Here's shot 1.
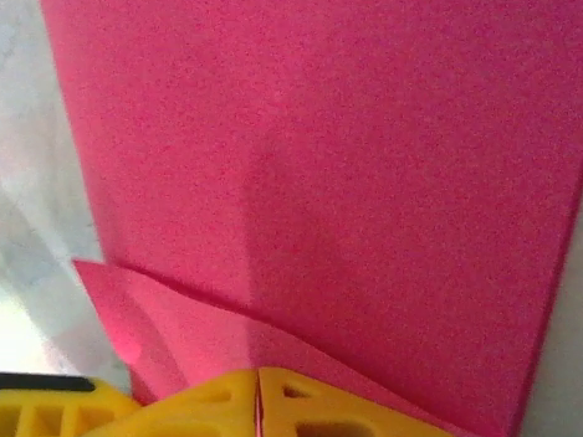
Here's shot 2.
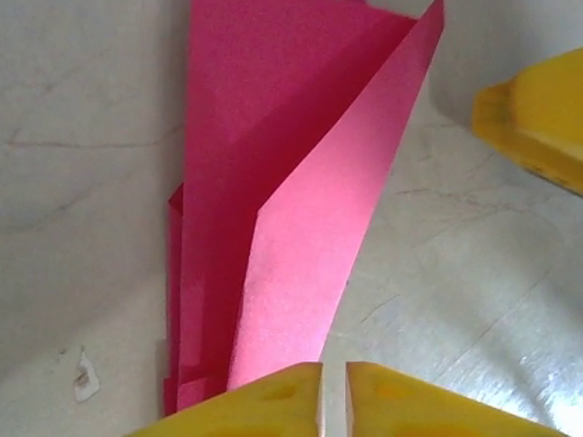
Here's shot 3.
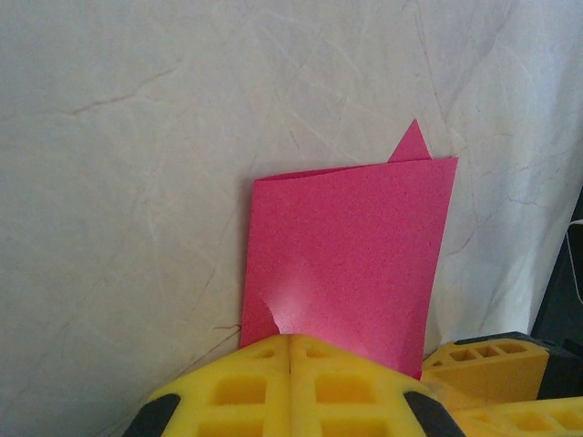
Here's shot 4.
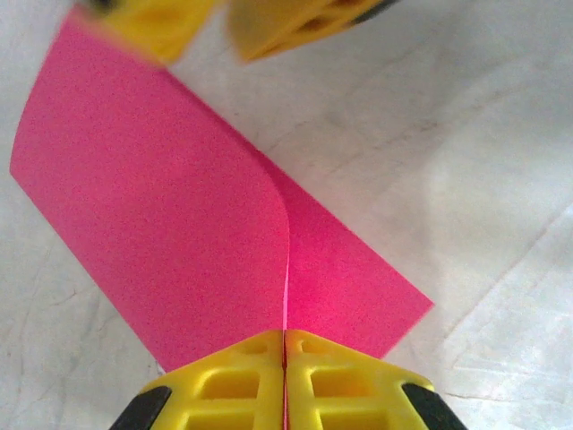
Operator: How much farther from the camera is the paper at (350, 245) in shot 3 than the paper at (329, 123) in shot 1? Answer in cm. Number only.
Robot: 3.2
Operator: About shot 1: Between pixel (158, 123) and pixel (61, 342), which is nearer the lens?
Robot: pixel (158, 123)
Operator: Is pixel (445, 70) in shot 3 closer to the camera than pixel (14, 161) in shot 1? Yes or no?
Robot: Yes
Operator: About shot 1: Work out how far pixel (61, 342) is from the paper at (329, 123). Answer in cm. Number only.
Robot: 15.1
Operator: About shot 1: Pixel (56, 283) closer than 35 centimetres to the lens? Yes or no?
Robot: Yes
